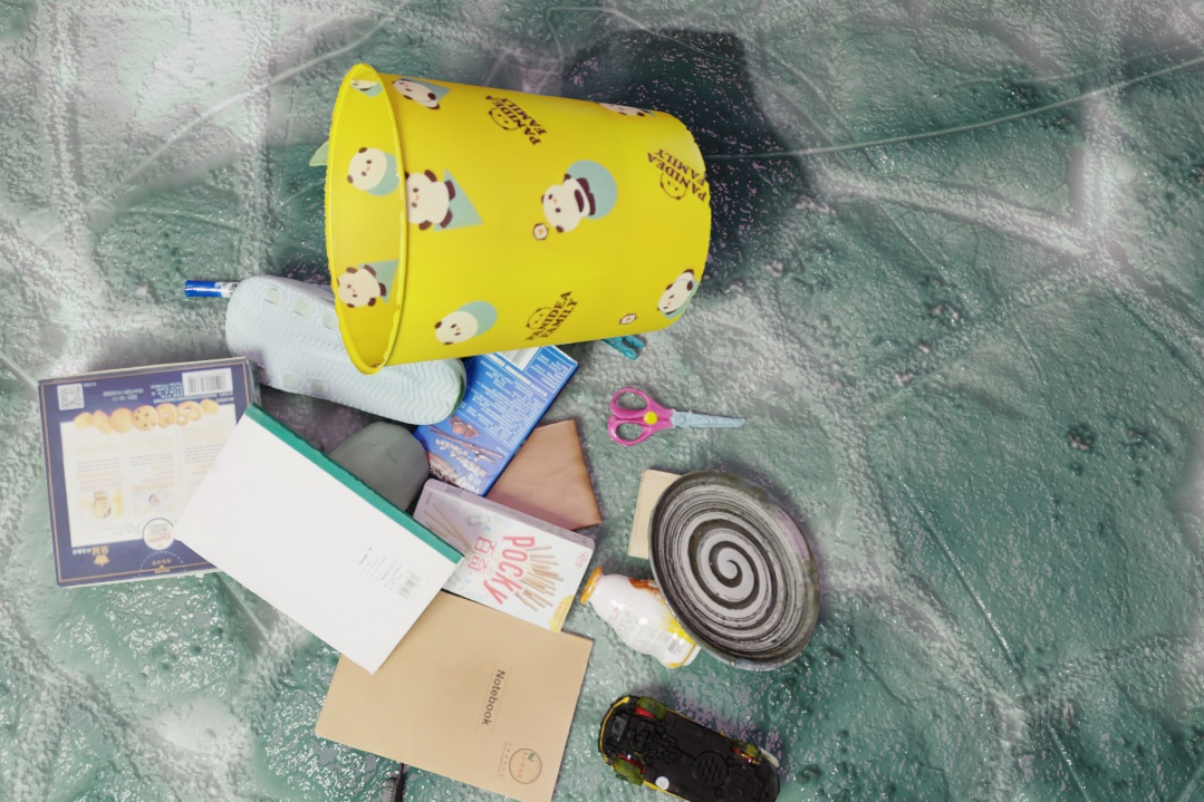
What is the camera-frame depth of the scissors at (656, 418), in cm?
96.4
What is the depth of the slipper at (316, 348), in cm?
91.9
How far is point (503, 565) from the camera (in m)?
0.883
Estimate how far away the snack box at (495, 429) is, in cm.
91.8
